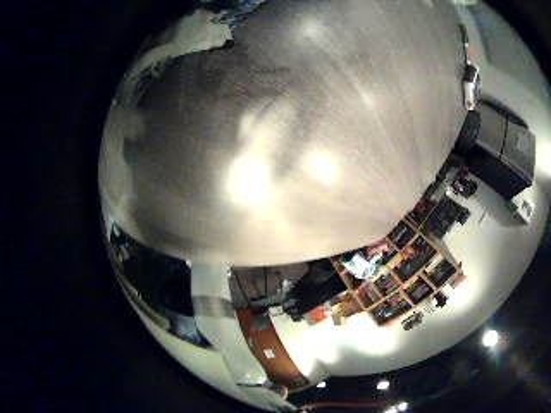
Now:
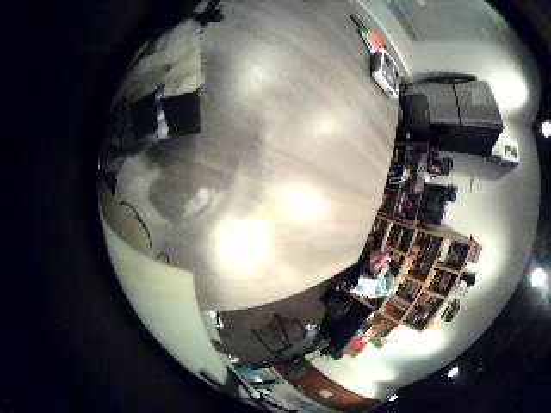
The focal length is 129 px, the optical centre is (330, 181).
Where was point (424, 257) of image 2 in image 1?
[414, 261]
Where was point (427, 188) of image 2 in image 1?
[446, 201]
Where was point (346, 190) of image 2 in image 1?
[416, 173]
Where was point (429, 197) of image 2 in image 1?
[444, 209]
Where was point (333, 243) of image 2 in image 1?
[383, 217]
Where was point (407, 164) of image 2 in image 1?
hidden
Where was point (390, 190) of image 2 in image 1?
hidden
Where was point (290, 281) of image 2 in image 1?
[339, 242]
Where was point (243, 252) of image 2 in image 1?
[330, 202]
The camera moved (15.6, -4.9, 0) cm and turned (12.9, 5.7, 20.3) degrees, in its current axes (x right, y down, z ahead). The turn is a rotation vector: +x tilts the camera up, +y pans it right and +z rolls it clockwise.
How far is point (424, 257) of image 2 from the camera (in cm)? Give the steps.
In image 1: (414, 261)
Lens distortion: too large to triangulate
Depth by eye ≈ 137.7 cm
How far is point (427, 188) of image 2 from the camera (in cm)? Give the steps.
In image 1: (446, 201)
Lens distortion: too large to triangulate
Depth by eye ≈ 152.4 cm
